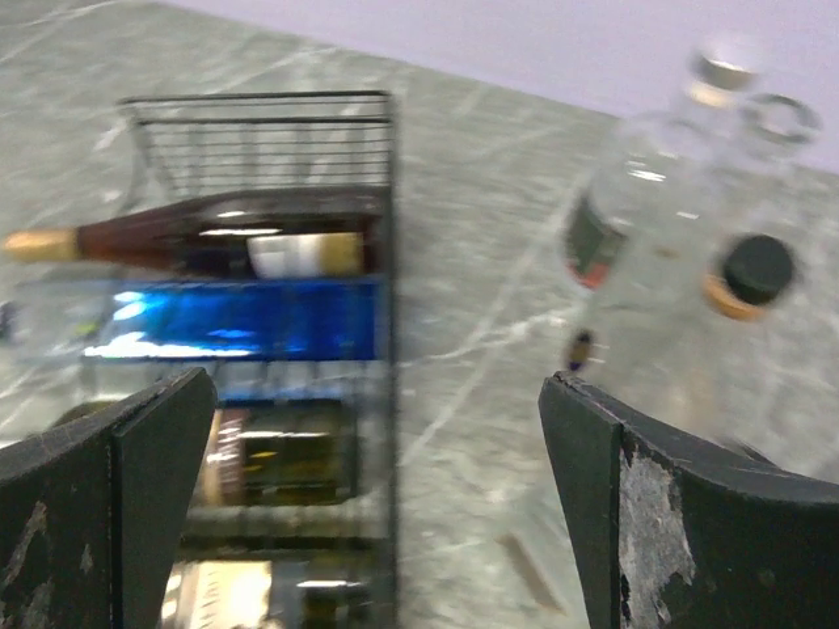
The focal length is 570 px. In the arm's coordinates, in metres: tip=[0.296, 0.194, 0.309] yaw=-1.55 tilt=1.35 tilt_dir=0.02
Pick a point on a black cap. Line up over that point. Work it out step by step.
Black cap: pixel (757, 269)
Going straight down, the gripper lands at: (397, 526)
Error right in the image ≈ 0.141 m
Error up in the image ≈ 0.062 m
Image right, in the arm's axes = (cos(yaw), sin(yaw)) = (cos(-1.55), sin(-1.55)) = (0.021, -1.000)
Image up, in the arm's axes = (-sin(yaw), cos(yaw)) = (1.000, 0.021)
Move = error right × image right + error up × image up = 0.141 × (0.021, -1.000) + 0.062 × (1.000, 0.021) = (0.065, -0.140) m
Goal = tip + move = (0.296, 0.194) + (0.065, -0.140) = (0.361, 0.054) m
Distance to move = √(0.065² + (-0.140)²) = 0.154 m
Lined up before moving (within 0.02 m)? 0.154 ≥ 0.02, so no
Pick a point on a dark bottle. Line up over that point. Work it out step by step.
Dark bottle: pixel (282, 444)
Going straight down, the gripper lands at: (397, 526)
Error right in the image ≈ -0.073 m
Error up in the image ≈ 0.042 m
Image right, in the arm's axes = (cos(yaw), sin(yaw)) = (cos(-1.55), sin(-1.55)) = (0.021, -1.000)
Image up, in the arm's axes = (-sin(yaw), cos(yaw)) = (1.000, 0.021)
Move = error right × image right + error up × image up = -0.073 × (0.021, -1.000) + 0.042 × (1.000, 0.021) = (0.040, 0.074) m
Goal = tip + move = (0.296, 0.194) + (0.040, 0.074) = (0.336, 0.268) m
Distance to move = √(0.040² + 0.074²) = 0.084 m
Lined up before moving (within 0.02 m)? 0.084 ≥ 0.02, so no
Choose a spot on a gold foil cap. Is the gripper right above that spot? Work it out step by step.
Gold foil cap: pixel (38, 245)
Going straight down, the gripper lands at: (397, 526)
Error right in the image ≈ -0.300 m
Error up in the image ≈ 0.213 m
Image right, in the arm's axes = (cos(yaw), sin(yaw)) = (cos(-1.55), sin(-1.55)) = (0.021, -1.000)
Image up, in the arm's axes = (-sin(yaw), cos(yaw)) = (1.000, 0.021)
Move = error right × image right + error up × image up = -0.300 × (0.021, -1.000) + 0.213 × (1.000, 0.021) = (0.207, 0.304) m
Goal = tip + move = (0.296, 0.194) + (0.207, 0.304) = (0.503, 0.498) m
Distance to move = √(0.207² + 0.304²) = 0.368 m
Lined up (within 0.02 m)? 0.368 ≥ 0.02, so no
